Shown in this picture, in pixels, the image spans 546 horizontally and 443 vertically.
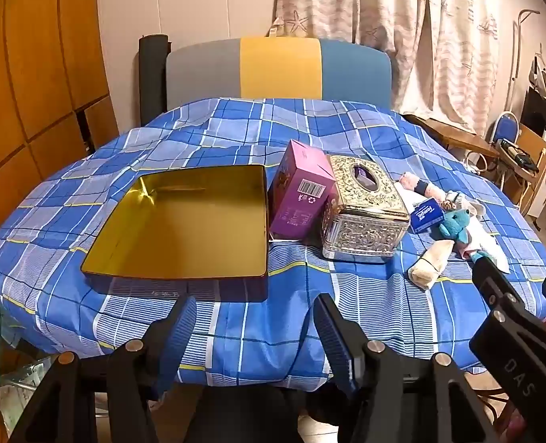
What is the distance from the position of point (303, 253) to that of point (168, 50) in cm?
133.4

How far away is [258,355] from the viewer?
26.2 cm

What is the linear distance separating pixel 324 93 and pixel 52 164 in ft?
4.389

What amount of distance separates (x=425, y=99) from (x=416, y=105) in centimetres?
7.7

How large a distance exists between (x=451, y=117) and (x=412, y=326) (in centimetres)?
150.3

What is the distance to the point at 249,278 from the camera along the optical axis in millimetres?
275

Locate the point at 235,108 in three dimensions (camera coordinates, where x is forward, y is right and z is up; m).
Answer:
(0.832, -0.130, 0.418)

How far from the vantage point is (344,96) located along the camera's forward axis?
1046 millimetres

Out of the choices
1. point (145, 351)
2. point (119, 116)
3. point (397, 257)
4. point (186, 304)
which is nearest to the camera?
point (145, 351)

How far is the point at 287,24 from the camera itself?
3.292 feet

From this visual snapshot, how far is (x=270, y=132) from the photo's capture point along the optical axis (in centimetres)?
77.3

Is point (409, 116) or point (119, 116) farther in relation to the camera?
point (119, 116)

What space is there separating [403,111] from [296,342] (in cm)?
141.1

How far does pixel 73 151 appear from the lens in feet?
3.037

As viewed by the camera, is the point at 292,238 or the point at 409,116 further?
the point at 409,116

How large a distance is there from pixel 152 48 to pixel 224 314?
53.95 inches

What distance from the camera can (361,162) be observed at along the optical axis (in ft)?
1.335

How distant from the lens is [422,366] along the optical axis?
0.066m

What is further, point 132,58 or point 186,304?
point 132,58

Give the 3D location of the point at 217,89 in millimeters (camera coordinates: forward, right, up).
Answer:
(1031, -250, 636)

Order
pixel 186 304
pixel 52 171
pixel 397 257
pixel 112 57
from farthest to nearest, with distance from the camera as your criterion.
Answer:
1. pixel 112 57
2. pixel 52 171
3. pixel 397 257
4. pixel 186 304

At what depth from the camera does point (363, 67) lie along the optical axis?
3.232ft

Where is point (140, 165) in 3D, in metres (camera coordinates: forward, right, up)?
(0.619, -0.377, 0.166)
